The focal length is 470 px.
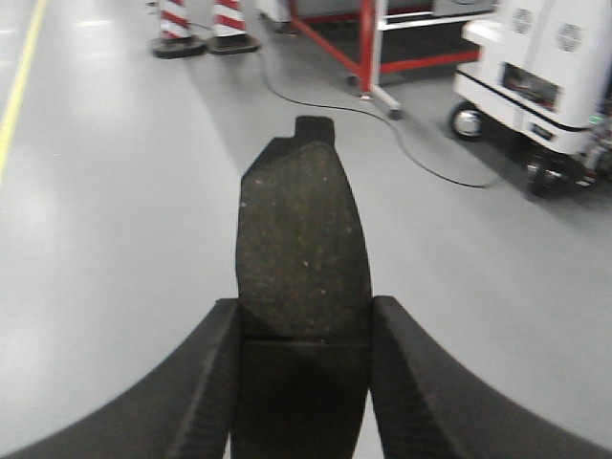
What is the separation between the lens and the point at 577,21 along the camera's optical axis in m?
1.503

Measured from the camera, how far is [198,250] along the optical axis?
1631 mm

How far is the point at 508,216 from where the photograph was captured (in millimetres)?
1774

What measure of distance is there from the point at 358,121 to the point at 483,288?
1.198m

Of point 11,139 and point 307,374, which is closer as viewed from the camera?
point 307,374

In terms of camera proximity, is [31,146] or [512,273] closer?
[512,273]

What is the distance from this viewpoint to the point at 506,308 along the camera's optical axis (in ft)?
4.671

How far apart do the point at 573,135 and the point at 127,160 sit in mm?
1779

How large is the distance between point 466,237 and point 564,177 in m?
0.490

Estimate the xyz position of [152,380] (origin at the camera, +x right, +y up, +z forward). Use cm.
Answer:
(-2.6, -2.9, 8.2)

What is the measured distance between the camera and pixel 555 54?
161.0cm

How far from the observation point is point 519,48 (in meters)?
1.747

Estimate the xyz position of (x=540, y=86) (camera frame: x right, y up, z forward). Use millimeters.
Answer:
(857, 470, 1725)

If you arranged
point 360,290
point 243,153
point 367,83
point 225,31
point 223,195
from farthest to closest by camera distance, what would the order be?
point 225,31 → point 367,83 → point 243,153 → point 223,195 → point 360,290

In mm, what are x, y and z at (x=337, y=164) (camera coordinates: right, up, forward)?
(12, 19, 177)

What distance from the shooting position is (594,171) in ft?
5.831

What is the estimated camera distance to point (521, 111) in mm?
1816

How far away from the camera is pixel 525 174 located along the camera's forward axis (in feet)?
6.524

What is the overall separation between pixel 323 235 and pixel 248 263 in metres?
0.032

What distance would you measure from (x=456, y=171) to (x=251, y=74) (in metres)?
1.500

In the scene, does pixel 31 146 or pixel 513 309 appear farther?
pixel 31 146

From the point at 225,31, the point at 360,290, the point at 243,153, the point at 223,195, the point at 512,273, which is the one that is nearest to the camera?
the point at 360,290

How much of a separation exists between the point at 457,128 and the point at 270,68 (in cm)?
134.1
